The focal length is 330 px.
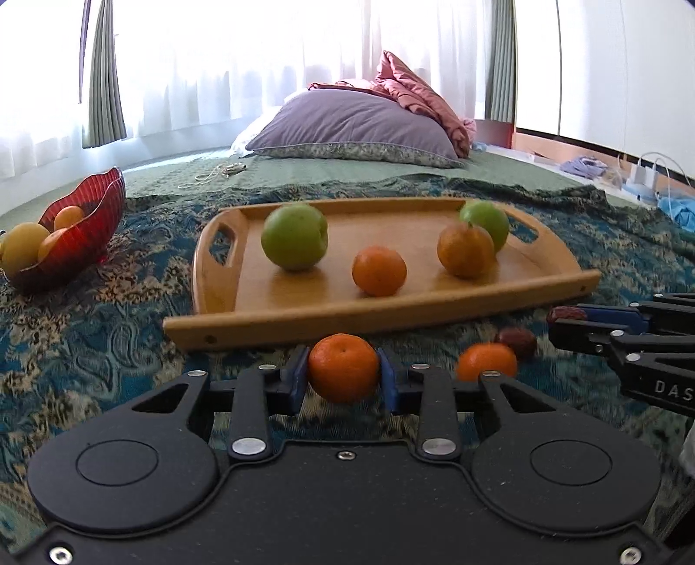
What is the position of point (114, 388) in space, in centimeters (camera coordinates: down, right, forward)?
(7.2, -14.5, 15.5)

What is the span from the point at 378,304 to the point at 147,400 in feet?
0.51

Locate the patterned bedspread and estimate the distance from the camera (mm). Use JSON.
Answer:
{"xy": [108, 347], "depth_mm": 190}

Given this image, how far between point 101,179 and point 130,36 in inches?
58.97

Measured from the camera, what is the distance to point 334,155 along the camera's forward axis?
3.128 ft

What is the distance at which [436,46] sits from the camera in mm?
1400

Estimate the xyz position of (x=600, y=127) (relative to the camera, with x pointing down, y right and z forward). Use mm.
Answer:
(-613, 1075, 941)

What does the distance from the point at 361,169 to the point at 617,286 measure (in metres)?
0.65

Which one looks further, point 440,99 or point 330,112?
point 440,99

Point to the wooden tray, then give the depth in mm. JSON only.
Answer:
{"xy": [304, 317], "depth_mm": 197}

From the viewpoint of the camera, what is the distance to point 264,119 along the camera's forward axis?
109.8 centimetres

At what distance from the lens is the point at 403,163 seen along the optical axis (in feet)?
3.02

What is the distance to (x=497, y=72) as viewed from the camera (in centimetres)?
145.7

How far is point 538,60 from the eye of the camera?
3.809ft

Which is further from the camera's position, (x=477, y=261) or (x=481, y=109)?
(x=481, y=109)

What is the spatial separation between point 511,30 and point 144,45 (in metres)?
2.00

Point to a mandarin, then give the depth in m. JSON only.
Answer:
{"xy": [343, 367], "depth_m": 0.123}

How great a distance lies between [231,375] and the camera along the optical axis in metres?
0.18

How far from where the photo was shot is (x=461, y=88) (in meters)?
1.54

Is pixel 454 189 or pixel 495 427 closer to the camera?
pixel 495 427
